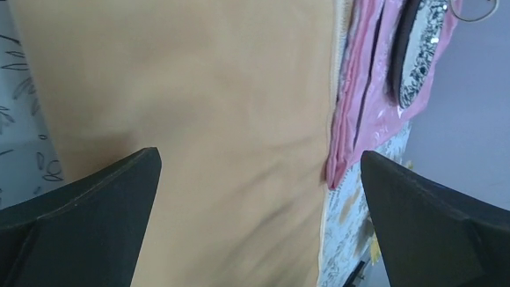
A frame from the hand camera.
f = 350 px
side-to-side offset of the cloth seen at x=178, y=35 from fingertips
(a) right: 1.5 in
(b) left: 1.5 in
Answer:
b
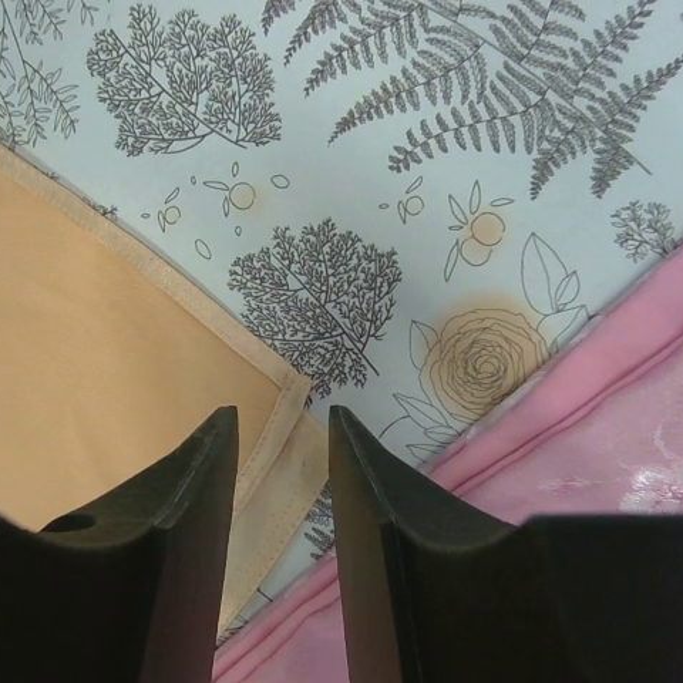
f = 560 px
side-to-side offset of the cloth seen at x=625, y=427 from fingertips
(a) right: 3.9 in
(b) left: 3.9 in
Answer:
a
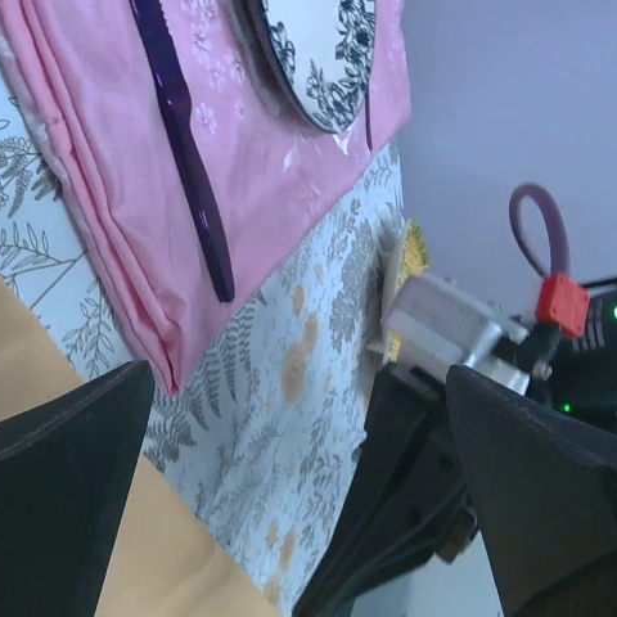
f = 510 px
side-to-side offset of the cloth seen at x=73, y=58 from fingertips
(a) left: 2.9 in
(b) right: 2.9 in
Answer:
a
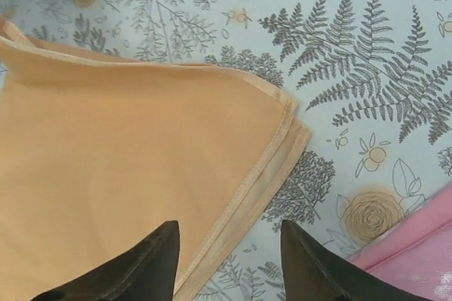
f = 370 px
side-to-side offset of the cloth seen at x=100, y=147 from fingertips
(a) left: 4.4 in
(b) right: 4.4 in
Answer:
a
